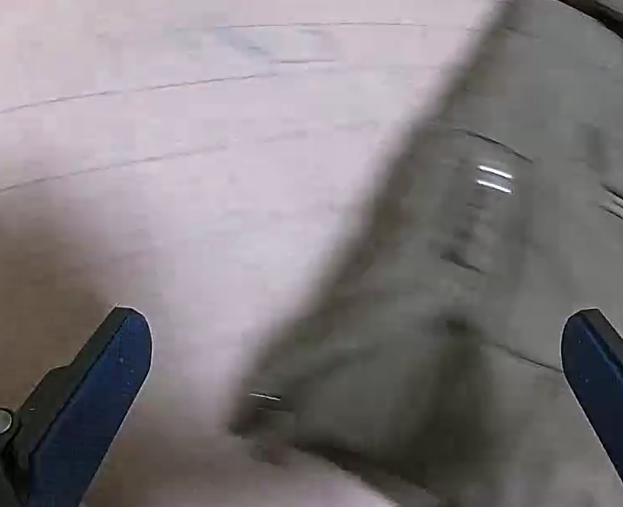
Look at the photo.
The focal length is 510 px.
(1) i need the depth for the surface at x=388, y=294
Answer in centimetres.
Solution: 15.4
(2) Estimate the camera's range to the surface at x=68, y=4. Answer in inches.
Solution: 7.8
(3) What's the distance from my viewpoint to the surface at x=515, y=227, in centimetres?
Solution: 17.0
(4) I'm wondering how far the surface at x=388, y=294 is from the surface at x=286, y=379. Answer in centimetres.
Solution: 4.0
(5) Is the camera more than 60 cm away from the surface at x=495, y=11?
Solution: no
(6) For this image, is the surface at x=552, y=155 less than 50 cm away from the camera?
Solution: yes
